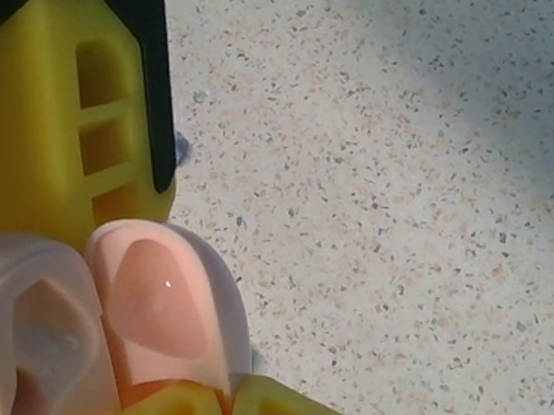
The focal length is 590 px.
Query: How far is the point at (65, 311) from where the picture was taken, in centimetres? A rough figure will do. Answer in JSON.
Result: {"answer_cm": 8}
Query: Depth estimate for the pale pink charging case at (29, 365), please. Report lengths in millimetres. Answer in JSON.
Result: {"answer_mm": 76}
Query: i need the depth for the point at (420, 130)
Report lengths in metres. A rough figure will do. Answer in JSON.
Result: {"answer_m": 0.30}
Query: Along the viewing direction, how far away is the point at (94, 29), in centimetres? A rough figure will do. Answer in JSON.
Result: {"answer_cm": 8}
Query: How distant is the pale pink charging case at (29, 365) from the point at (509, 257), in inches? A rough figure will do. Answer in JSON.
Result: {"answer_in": 10}
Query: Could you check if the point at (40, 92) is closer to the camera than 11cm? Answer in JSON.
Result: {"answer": true}
